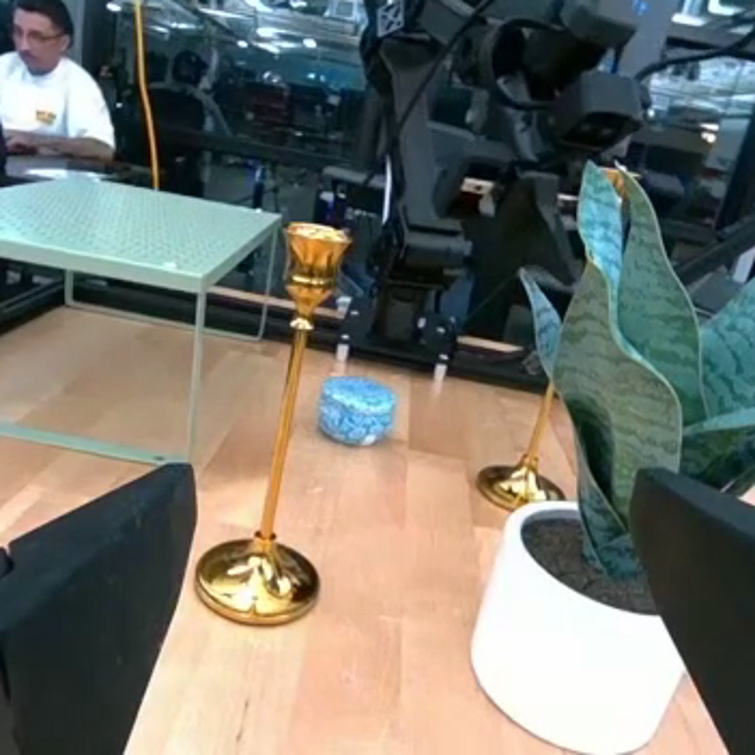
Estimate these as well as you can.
lateral move to align with the gold holder seen at (257,579)	left by 5.8cm
Vertical end effector aim correction toward the gold holder seen at (257,579) (wrist cam)	down
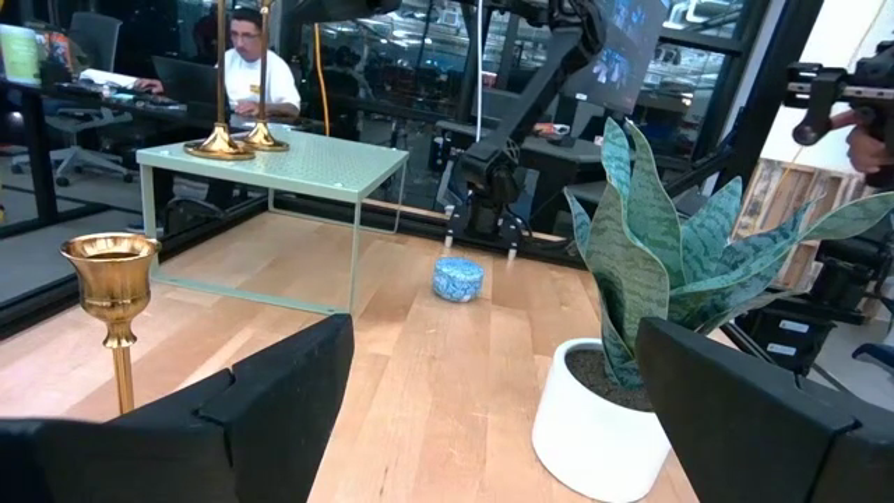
lateral move to align with the gold holder seen at (109,257)	left by 15.2cm
